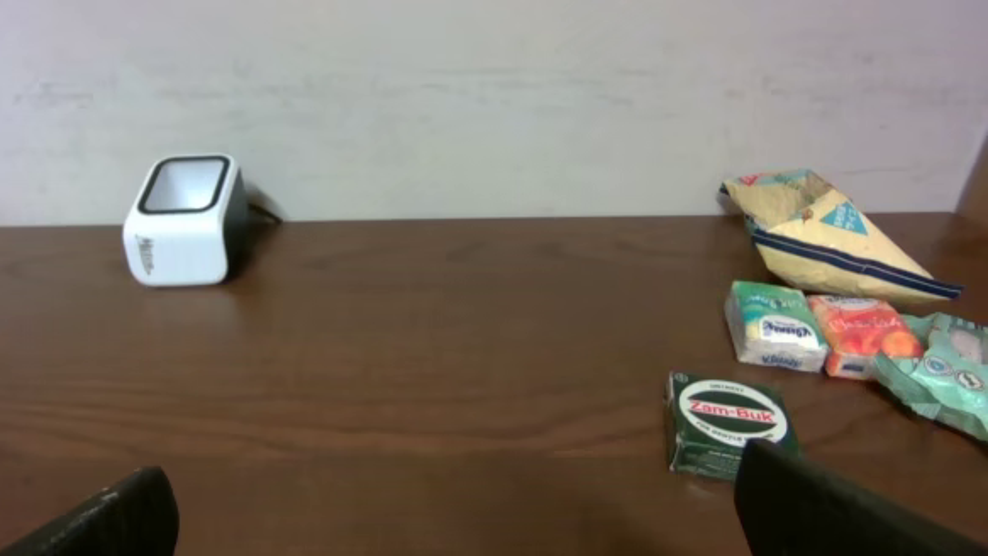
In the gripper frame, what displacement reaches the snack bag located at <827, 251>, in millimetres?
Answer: You'd move 285 millimetres right, 62 millimetres down and 314 millimetres forward.
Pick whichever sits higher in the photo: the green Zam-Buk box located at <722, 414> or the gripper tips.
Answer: The green Zam-Buk box located at <722, 414> is higher in the photo.
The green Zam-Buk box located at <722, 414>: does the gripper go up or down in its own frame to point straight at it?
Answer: It's down.
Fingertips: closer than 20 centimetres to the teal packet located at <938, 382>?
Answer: Nope.
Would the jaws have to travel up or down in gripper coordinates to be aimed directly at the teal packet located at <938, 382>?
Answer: You'd move down.
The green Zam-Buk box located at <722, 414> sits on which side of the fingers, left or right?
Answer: The answer is right.
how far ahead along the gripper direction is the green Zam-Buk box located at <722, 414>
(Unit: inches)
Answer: Something like 7.2 inches.
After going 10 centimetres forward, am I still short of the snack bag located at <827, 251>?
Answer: Yep.
